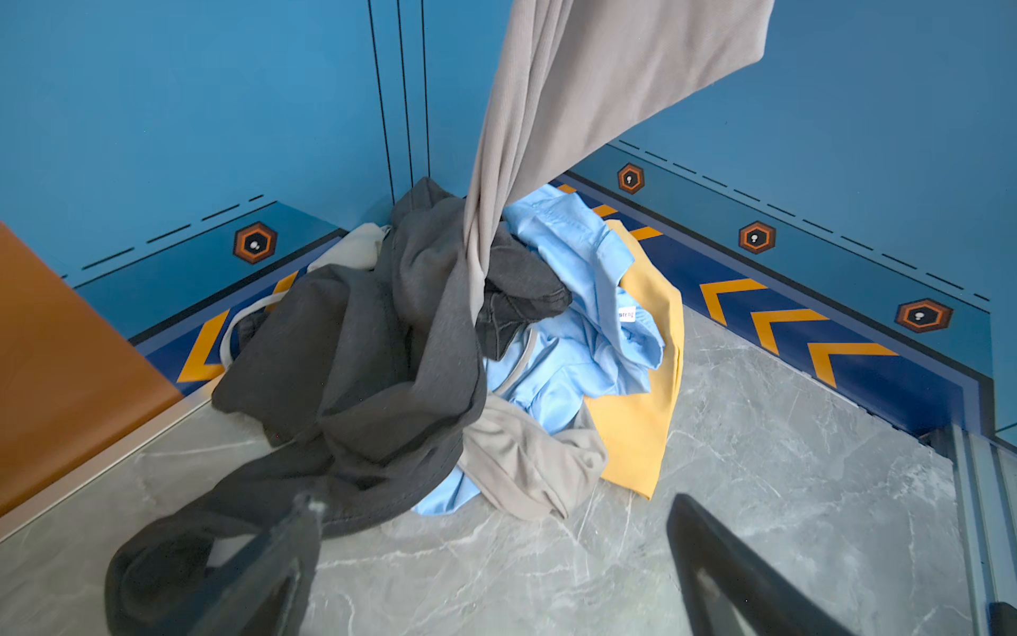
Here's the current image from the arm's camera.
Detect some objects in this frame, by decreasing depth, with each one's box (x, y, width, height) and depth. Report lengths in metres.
1. yellow cloth: [586, 220, 98, 279]; 0.391 m
2. light blue shirt: [414, 186, 250, 329]; 0.389 m
3. dark gray garment: [476, 223, 96, 137]; 0.362 m
4. dark gray garment: [458, 394, 150, 126]; 0.336 m

